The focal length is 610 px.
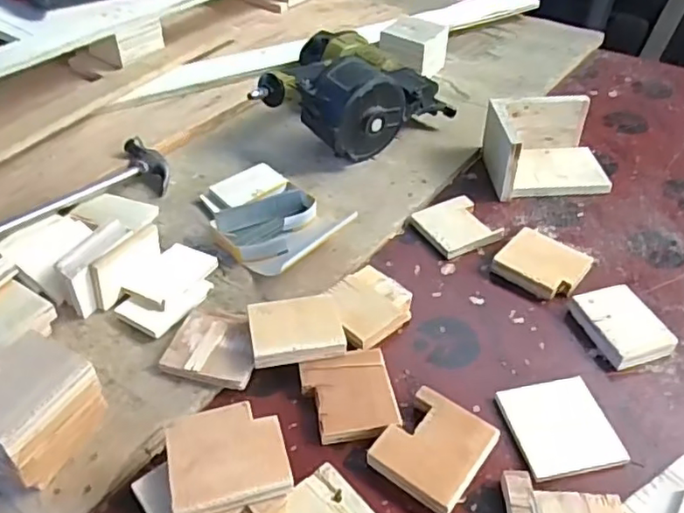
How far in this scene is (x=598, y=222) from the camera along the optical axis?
0.775 m

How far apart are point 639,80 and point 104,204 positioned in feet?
2.896

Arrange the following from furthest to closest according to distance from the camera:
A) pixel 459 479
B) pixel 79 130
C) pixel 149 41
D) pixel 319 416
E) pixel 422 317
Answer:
pixel 149 41 → pixel 79 130 → pixel 422 317 → pixel 319 416 → pixel 459 479

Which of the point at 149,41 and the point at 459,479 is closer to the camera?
the point at 459,479

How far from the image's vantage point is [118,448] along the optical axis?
0.544 m

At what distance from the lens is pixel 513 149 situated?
76.3 centimetres

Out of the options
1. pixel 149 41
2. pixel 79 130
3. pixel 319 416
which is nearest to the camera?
pixel 319 416

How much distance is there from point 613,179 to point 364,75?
37.5 cm

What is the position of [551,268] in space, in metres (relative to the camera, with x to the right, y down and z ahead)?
(0.237, 0.013, 0.686)

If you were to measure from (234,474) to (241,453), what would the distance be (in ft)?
0.055

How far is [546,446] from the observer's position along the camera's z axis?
53.9 cm

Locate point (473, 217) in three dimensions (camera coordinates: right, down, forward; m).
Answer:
(0.165, -0.049, 0.761)

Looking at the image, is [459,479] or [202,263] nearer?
[459,479]

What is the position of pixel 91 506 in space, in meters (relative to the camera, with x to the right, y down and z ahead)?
(-0.210, 0.209, 0.507)

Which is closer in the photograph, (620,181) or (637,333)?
(637,333)

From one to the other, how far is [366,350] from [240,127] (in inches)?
17.75

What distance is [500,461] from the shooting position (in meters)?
0.538

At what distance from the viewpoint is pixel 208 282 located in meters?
0.679

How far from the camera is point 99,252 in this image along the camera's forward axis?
63.7 cm

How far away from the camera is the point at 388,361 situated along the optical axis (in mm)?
617

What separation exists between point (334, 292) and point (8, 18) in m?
0.698

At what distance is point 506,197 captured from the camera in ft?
2.622

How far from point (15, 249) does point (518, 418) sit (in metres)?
0.555
